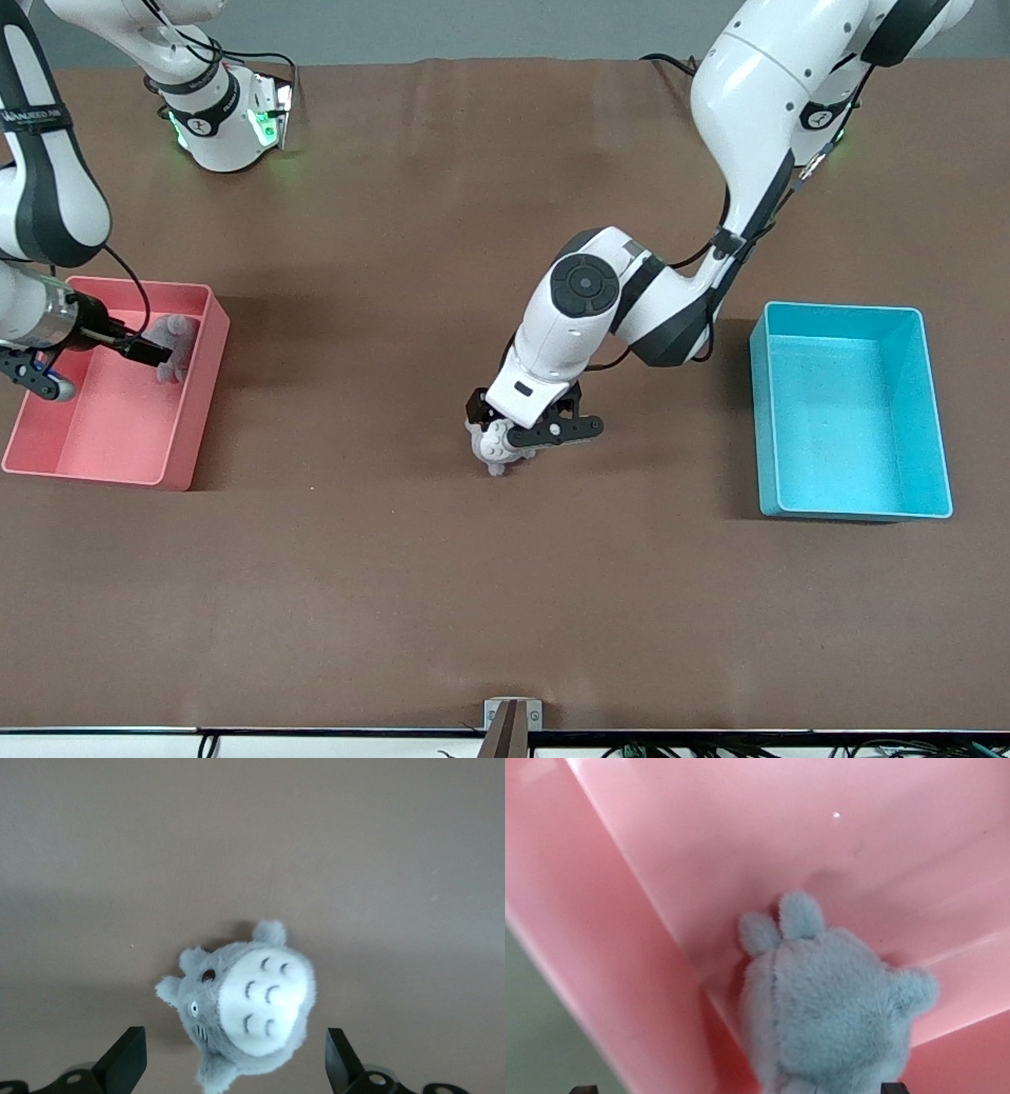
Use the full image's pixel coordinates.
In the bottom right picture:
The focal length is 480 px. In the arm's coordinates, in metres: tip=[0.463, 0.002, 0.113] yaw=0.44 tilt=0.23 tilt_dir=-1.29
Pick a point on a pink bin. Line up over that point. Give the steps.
Pink bin: at (624, 930)
Going straight down, the gripper lands at: (754, 981)
Error right in the picture ≈ -0.063 m
Error up in the picture ≈ 0.030 m
Picture right, in the arm's axes = (cos(yaw), sin(yaw)) = (cos(0.44), sin(0.44)) = (0.905, 0.426)
Picture up, in the arm's axes = (-sin(yaw), cos(yaw)) = (-0.426, 0.905)
Move = error right × picture right + error up × picture up = -0.063 × (0.905, 0.426) + 0.030 × (-0.426, 0.905) = (-0.070, 0.000) m
New position = tip + move = (0.463, 0.002) + (-0.070, 0.000) = (0.393, 0.002) m
Length of the move = √((-0.070)² + 0.000²) = 0.070 m
Lined up already (within 0.02 m)? 0.070 ≥ 0.02, so no
